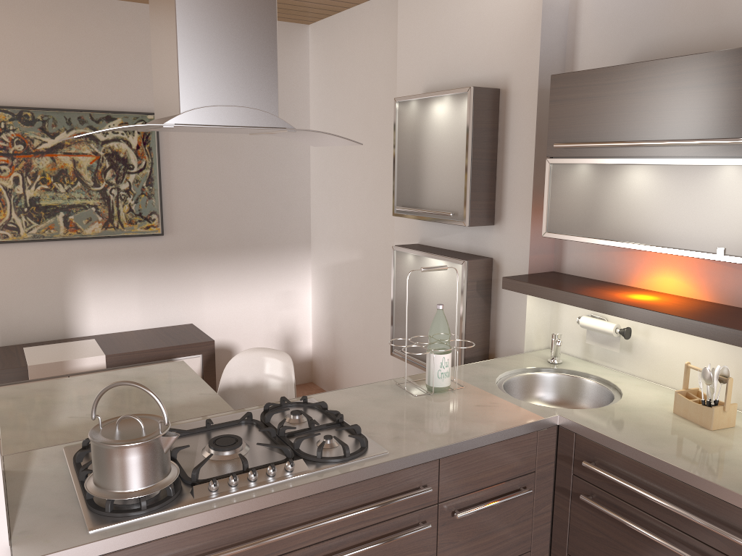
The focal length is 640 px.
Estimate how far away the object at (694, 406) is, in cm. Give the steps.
Edge pixels: (675, 391), (736, 414)
Actual span: about 21.2 cm
Span in the image = sqrt((736 - 675)^2 + (414 - 391)^2) = 65 px
Distance from the camera = focal length * actual span / span in the image = 640 * 21.2 / 65 = 208.7 cm
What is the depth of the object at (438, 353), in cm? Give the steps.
Edge pixels: (440, 303), (438, 391)
Actual span: about 31.9 cm
Span in the image = sqrt((440 - 438)^2 + (391 - 303)^2) = 88 px
Distance from the camera = focal length * actual span / span in the image = 640 * 31.9 / 88 = 232.0 cm
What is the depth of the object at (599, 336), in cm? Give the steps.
Edge pixels: (579, 324), (620, 336)
Actual span: about 17.1 cm
Span in the image = sqrt((620 - 579)^2 + (336 - 324)^2) = 43 px
Distance from the camera = focal length * actual span / span in the image = 640 * 17.1 / 43 = 254.5 cm
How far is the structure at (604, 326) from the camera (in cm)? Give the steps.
Edge pixels: (577, 319), (631, 333)
Actual span: about 22.3 cm
Span in the image = sqrt((631 - 577)^2 + (333 - 319)^2) = 56 px
Distance from the camera = focal length * actual span / span in the image = 640 * 22.3 / 56 = 254.9 cm
